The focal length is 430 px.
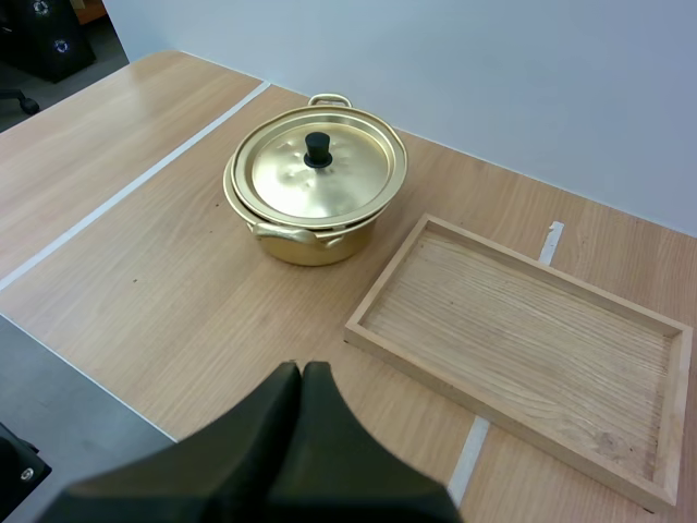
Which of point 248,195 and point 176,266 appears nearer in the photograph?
point 248,195

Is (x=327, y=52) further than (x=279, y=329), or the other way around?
(x=327, y=52)

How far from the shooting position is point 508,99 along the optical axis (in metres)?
0.465

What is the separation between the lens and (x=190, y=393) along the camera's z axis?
0.344 metres

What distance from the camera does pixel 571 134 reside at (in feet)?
1.494

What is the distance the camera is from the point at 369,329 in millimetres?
374

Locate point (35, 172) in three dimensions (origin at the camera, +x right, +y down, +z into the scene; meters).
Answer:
(-0.378, -0.110, 0.502)

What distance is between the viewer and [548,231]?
1.514 ft

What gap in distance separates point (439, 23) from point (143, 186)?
0.377 metres

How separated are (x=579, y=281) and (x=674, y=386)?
10.9cm

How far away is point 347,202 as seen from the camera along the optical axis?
0.379 m

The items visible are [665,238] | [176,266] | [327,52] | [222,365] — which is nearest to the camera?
[222,365]

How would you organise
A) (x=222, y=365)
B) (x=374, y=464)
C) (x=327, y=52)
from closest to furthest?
(x=374, y=464) < (x=222, y=365) < (x=327, y=52)

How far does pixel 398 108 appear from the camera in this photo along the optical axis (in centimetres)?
54.8

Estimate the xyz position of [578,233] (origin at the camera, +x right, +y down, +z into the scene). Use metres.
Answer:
(0.248, -0.034, 0.460)

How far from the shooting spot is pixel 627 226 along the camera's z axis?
1.536 ft

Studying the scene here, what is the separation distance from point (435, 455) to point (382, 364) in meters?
0.083

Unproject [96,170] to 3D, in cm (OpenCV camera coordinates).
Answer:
(-30.8, -11.4, 50.7)

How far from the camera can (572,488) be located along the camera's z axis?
30.7 centimetres

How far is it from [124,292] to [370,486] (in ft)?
1.346

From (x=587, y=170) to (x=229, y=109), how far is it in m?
0.465

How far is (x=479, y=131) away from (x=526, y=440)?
0.351m

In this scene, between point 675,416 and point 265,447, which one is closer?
point 265,447
